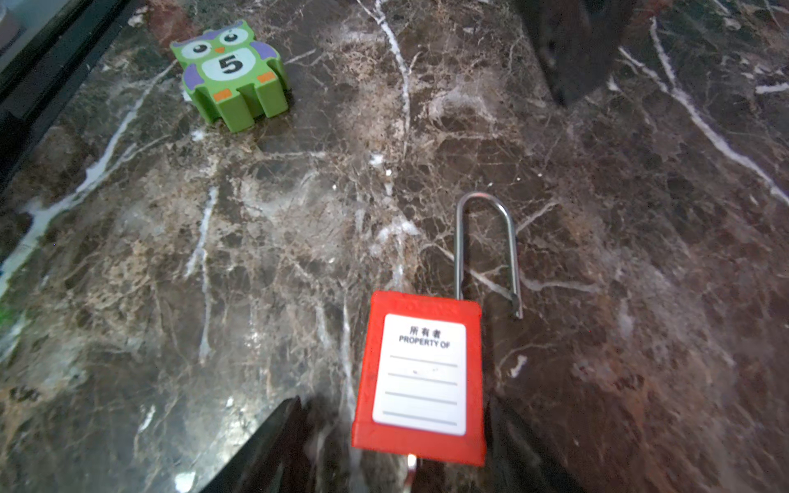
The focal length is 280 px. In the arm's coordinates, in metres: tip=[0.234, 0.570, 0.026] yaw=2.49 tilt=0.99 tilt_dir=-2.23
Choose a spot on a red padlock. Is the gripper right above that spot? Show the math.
Red padlock: at (420, 375)
Spot straight below the gripper: (388, 412)
Offset right in the picture ~ 0.011 m
Offset up in the picture ~ 0.009 m
Picture right, in the arm's axes = (cos(yaw), sin(yaw)) = (cos(2.49), sin(2.49)) = (-0.795, 0.606)
Picture up, in the arm's axes = (-sin(yaw), cos(yaw)) = (-0.606, -0.795)
Move = offset right * picture right + offset up * picture up = 0.011 * (-0.795, 0.606) + 0.009 * (-0.606, -0.795) = (-0.014, 0.000) m
New position = tip + move = (0.234, 0.570) + (-0.014, 0.000) = (0.220, 0.570) m
Distance to move = sqrt((-0.014)**2 + 0.000**2) = 0.014 m
Lined up (within 0.02 m)? 0.014 < 0.02, so yes
